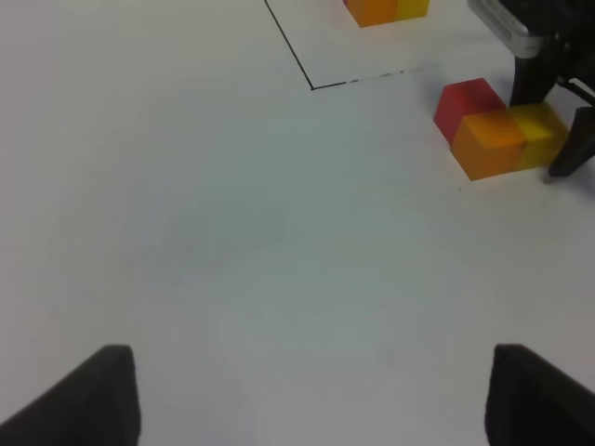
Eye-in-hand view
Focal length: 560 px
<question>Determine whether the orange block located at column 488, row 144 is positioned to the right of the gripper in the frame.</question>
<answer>yes</answer>
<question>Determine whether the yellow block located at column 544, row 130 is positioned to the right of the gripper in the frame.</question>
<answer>yes</answer>
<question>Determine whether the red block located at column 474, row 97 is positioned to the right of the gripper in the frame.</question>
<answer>yes</answer>
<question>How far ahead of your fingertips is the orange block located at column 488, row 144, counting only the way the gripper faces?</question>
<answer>Close to 33.0cm.</answer>
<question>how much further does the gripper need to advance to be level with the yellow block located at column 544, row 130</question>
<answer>Approximately 34.2cm.</answer>
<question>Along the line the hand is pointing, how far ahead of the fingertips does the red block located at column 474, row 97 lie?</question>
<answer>Approximately 37.9cm.</answer>
